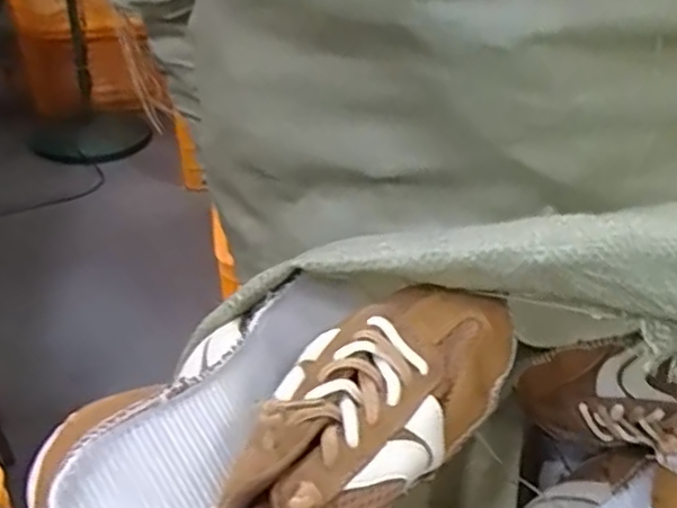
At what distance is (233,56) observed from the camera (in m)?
0.592

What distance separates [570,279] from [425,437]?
0.331 ft

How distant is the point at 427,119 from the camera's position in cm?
51.7

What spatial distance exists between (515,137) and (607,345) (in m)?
0.164

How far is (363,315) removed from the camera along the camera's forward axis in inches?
12.89

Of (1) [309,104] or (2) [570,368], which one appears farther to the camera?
(1) [309,104]

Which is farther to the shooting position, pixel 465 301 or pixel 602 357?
pixel 602 357

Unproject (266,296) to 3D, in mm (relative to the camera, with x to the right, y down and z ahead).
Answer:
(-35, 22, 361)

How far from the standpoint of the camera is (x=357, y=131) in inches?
21.99

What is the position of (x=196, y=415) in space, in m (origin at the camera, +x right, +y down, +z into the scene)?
(-0.061, 0.070, 0.310)

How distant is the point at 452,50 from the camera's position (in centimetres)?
49.3

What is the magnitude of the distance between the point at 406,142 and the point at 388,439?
30.2 cm

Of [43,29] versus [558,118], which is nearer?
[558,118]

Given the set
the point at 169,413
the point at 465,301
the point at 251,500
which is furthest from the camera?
the point at 465,301

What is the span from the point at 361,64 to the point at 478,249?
0.258 meters

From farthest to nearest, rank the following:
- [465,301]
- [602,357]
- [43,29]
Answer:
1. [43,29]
2. [602,357]
3. [465,301]

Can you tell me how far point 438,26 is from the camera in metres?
0.487

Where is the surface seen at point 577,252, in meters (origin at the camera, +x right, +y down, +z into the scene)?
(0.107, 0.000, 0.311)

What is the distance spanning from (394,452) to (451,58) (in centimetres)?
30.6

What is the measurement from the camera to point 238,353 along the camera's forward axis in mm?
336

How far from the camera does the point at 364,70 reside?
1.772 feet

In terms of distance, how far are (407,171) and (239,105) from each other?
0.155 meters

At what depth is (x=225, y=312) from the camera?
0.363 meters
